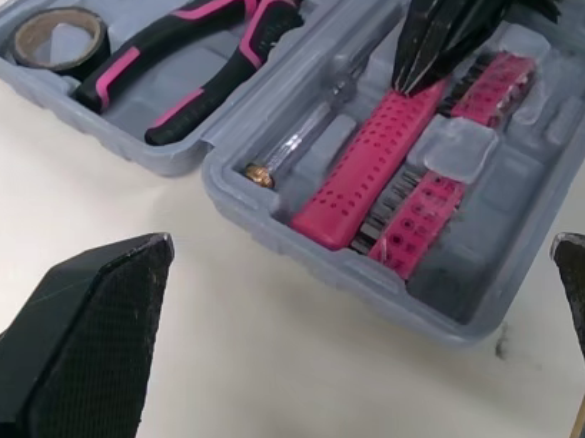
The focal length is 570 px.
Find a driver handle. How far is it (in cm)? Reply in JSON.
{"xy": [364, 161], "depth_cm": 21.9}
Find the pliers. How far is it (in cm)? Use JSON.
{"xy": [230, 80], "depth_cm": 24.1}
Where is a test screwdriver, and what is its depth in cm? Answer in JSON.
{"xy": [305, 132], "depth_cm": 23.2}
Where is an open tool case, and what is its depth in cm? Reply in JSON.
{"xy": [528, 254], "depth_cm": 20.0}
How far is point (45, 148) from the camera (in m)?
0.232
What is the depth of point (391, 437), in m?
0.179
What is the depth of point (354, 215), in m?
0.207
